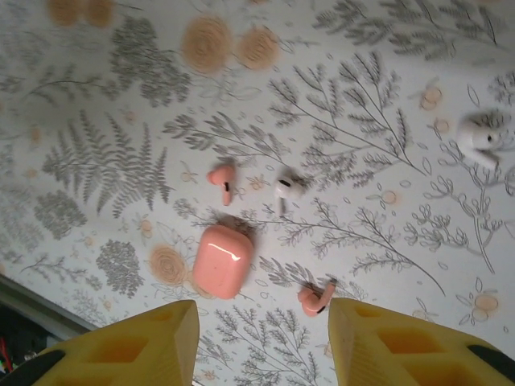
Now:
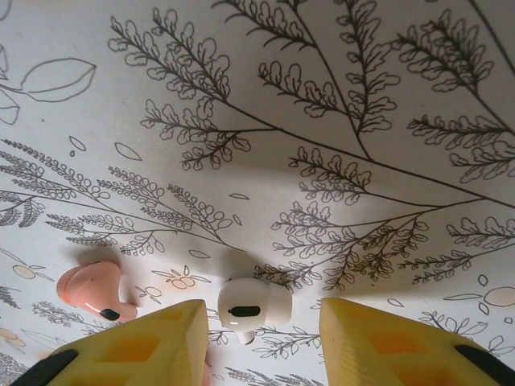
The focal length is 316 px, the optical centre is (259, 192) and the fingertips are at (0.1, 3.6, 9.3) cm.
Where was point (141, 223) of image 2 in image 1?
[251, 150]
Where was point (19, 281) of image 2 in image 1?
[179, 183]
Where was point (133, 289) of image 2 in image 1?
[233, 190]
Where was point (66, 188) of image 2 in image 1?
[229, 132]
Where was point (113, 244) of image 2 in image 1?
[235, 161]
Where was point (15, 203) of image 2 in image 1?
[205, 138]
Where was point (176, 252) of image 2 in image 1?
[261, 166]
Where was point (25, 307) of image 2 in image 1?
[170, 202]
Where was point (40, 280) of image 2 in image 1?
[190, 183]
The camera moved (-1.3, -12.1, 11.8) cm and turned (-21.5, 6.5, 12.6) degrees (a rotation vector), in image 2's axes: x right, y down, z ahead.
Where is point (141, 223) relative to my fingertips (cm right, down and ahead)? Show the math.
Match in image 1: (251, 150)
Lens distortion: small
Corrected for the turn = (251, 150) rotated by (21.5, -6.5, -12.6) degrees = (186, 24)
Disparity in y = 24 - 223 = -199 px
Pixels from centre = 24 - 192 = -168 px
Depth = (focal length * move down - pixels from centre * move ahead) / disparity = (316 * (-12.1) - (-168) * 11.8) / (-199) = (-3823.6 - (-1982.4)) / (-199) = -1841.2 / (-199) = 9.3 cm
Right of the camera = (x - centre x) * depth / focal length = (141 - 259) * 9.3 / 316 = -3.5 cm
Down from the camera = (y - centre y) * depth / focal length = (223 - 192) * 9.3 / 316 = 0.9 cm
Offset = (right, down, depth) - fingertips = (-3.5, 0.9, 9.3) - (0.1, 3.6, 9.3) = (-3.6, -2.7, 0.0) cm
Between the fingers? no
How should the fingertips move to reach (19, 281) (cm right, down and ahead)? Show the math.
Match in image 1: (179, 183)
Lens distortion: small
Corrected for the turn = (179, 183) rotated by (21.5, -6.5, -12.6) degrees = (118, 80)
Disparity in y = 80 - 281 = -201 px
Pixels from centre = 80 - 192 = -112 px
Depth = (focal length * move down - pixels from centre * move ahead) / disparity = (316 * (-12.1) - (-112) * 11.8) / (-201) = (-3823.6 - (-1321.6)) / (-201) = -2502 / (-201) = 12.4 cm
Right of the camera: about -9.6 cm
Down from the camera: about 3.5 cm
Offset = (right, down, depth) - fingertips = (-9.6, 3.5, 12.4) - (0.1, 3.6, 9.3) = (-9.7, -0.1, 3.1) cm
Between the fingers? no
